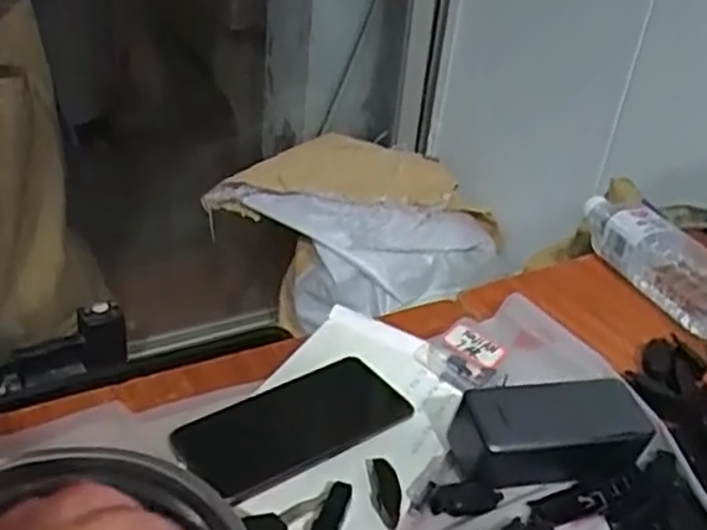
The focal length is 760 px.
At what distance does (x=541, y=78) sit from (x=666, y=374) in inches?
40.03

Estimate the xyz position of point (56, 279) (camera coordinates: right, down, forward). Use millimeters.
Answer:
(-518, 25, 1296)

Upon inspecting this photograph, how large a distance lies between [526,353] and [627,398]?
11.1 centimetres

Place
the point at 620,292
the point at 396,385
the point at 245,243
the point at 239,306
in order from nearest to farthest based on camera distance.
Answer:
1. the point at 396,385
2. the point at 620,292
3. the point at 245,243
4. the point at 239,306

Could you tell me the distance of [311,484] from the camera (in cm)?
50.3

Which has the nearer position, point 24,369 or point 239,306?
point 24,369

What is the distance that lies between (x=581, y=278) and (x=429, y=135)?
68.6cm

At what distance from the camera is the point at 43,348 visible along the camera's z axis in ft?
3.953

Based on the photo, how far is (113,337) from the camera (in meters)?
1.228

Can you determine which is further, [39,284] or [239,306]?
[239,306]

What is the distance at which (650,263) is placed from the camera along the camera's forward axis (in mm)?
729

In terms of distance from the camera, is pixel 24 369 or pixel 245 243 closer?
pixel 24 369

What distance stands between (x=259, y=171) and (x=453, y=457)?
73.7cm

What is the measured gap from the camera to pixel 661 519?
493mm

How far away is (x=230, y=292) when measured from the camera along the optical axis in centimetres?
151.7

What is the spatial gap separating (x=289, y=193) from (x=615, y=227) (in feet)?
1.867

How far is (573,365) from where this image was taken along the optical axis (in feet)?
2.039

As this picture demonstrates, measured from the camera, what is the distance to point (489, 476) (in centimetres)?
49.8

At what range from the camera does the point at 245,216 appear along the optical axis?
1.281 meters

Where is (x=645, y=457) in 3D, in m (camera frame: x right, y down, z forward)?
(0.203, 0.134, 0.536)

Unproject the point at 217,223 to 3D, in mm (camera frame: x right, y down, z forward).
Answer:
(-238, -72, 1311)

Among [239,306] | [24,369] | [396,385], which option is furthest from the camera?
[239,306]

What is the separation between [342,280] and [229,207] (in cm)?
22.7
